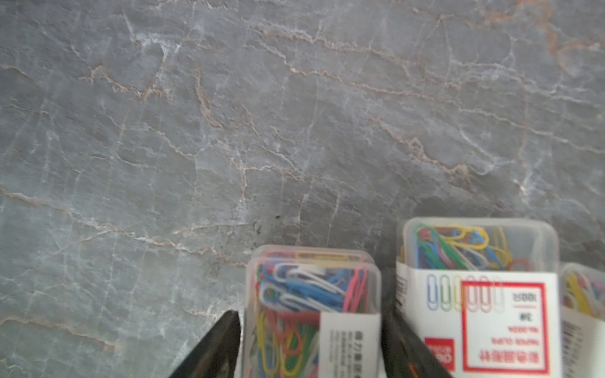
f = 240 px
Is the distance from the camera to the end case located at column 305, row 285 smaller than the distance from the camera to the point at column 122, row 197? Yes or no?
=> yes
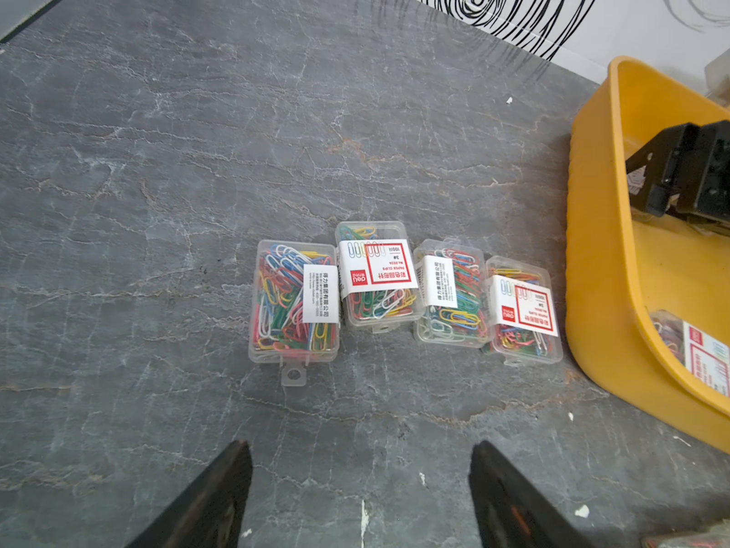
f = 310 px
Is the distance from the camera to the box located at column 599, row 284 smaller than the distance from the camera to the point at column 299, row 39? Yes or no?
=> yes
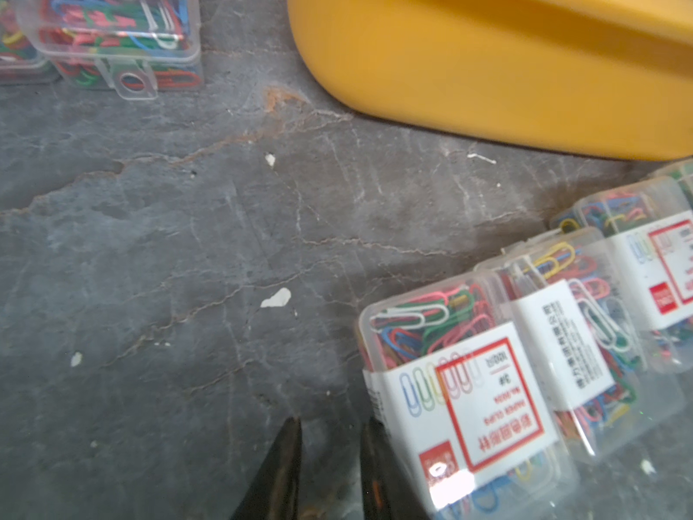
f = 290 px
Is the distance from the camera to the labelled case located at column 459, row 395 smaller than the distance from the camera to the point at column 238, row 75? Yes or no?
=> yes
